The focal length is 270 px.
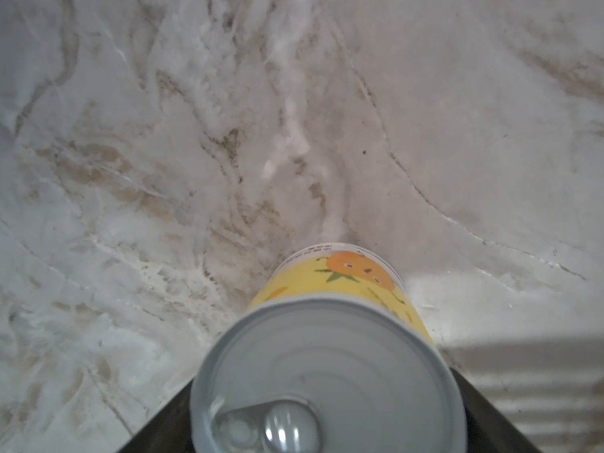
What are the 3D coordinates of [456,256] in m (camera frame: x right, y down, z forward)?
(0.070, 0.013, 0.116)

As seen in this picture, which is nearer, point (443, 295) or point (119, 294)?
point (443, 295)

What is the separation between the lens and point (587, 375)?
0.371ft

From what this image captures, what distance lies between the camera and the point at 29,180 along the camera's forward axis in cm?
14.8

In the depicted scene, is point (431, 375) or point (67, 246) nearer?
point (431, 375)

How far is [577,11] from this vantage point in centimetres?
9.4

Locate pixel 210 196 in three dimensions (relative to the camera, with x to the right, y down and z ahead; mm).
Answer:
(-43, -13, 133)

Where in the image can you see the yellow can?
(327, 355)

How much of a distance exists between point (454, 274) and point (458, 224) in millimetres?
22

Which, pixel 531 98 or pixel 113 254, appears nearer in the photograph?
pixel 531 98

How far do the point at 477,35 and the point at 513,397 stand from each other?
0.503 feet

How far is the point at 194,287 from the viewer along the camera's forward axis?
0.14m

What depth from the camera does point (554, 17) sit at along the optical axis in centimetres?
9.6

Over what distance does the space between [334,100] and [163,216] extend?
3.79 inches

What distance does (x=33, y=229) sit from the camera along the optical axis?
0.499 ft

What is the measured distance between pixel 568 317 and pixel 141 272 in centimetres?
20.6

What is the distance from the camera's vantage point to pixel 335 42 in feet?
0.37

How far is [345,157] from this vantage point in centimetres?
11.9
